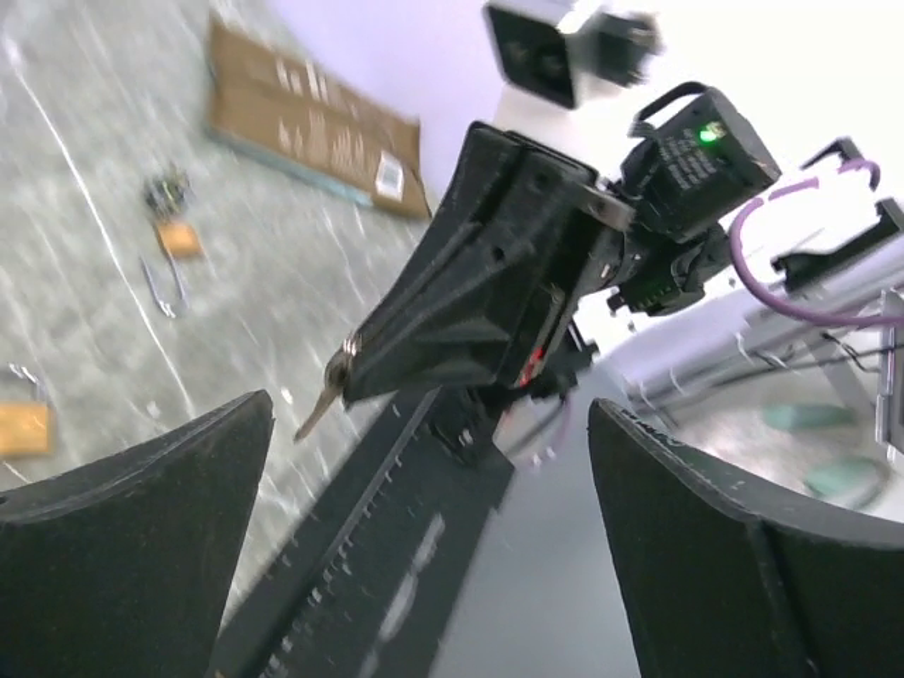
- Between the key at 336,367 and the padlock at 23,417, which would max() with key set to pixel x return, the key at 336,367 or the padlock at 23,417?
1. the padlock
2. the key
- 2.
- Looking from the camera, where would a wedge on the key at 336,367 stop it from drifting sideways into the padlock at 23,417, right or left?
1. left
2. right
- 1.
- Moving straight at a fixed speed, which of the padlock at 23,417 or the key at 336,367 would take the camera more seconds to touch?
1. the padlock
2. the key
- 1.
